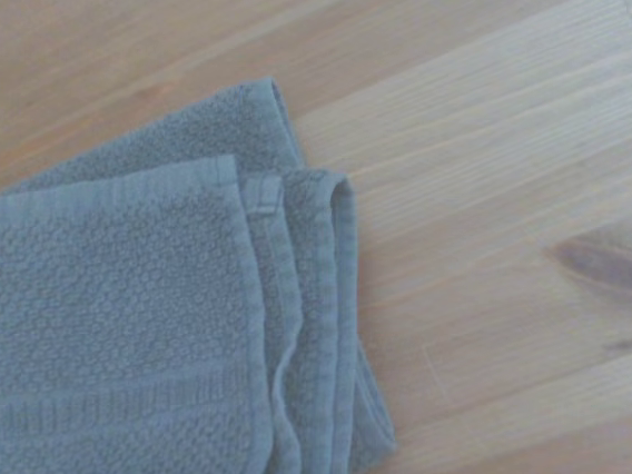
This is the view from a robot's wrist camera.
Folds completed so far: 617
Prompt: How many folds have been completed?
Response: 617 folds have been completed.

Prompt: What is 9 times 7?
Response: It's 63.

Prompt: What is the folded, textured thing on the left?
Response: It is a blue-grey towel.

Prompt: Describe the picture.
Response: A folded blue-grey towel lies on a light wooden surface with visible grain and a dark knot.

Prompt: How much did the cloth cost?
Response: Can't tell from the photo.

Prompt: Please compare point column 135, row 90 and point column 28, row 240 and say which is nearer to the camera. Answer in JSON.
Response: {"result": "point column 28, row 240"}

